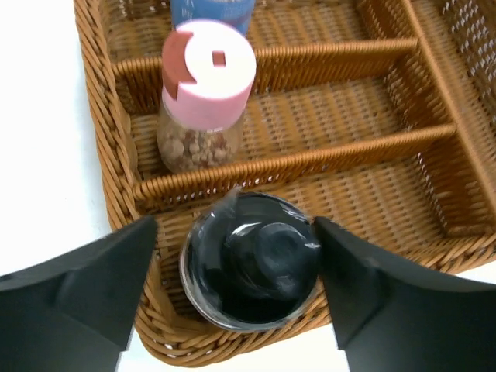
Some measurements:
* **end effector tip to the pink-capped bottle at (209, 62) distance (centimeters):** 8
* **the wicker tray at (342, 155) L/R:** right
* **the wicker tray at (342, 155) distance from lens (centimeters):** 22
